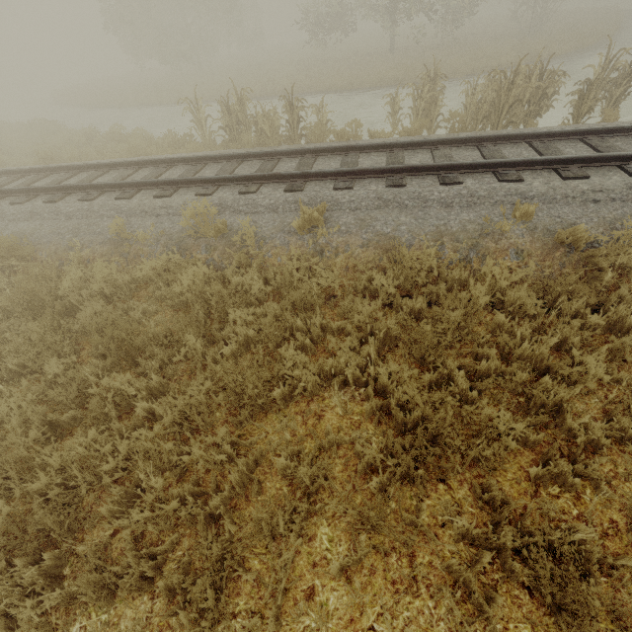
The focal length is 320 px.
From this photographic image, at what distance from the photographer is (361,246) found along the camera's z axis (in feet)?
16.8

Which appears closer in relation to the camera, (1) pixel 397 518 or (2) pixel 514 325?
(1) pixel 397 518

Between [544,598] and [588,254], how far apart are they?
407 cm

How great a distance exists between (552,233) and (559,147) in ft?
10.7

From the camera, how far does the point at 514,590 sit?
2.33m

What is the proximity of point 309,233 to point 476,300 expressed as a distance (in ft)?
9.38

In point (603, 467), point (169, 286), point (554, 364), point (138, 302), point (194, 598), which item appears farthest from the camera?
point (169, 286)

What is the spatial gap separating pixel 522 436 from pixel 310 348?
2.39 meters

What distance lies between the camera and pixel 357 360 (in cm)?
356

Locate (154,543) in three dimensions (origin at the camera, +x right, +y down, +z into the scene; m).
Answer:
(-1.43, 2.02, 2.80)

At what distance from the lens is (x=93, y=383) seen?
3.51m

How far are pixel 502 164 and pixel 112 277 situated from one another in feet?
23.3

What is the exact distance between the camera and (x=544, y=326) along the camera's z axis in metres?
3.89

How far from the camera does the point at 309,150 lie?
7.63 m

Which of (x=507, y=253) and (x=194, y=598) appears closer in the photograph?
(x=194, y=598)

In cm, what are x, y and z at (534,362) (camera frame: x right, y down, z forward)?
(242, 52, 350)

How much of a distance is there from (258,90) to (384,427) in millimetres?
22607

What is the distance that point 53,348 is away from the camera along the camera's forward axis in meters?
4.31

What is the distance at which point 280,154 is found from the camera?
780 centimetres

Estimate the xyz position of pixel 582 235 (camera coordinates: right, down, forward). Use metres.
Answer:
(3.65, -1.10, 4.33)

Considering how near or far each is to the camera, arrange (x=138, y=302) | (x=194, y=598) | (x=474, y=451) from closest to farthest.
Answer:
(x=194, y=598) → (x=474, y=451) → (x=138, y=302)

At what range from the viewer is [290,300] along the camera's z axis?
169 inches

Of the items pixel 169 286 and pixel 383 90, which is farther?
pixel 383 90
